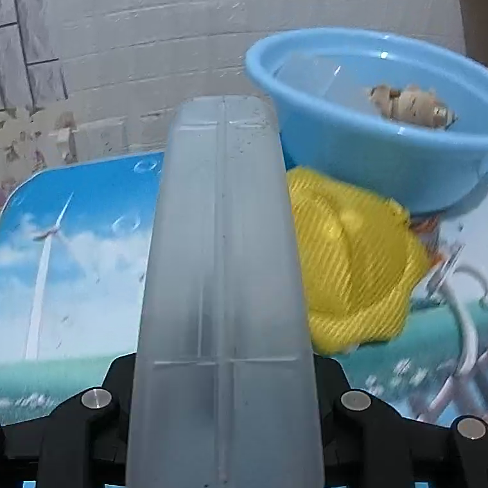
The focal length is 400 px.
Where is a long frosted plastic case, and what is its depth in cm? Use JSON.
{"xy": [225, 454], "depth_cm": 6.4}
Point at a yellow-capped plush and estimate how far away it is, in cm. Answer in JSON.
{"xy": [361, 254], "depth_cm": 18.7}
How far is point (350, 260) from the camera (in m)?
0.19
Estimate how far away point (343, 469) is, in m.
0.06
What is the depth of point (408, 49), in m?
0.37
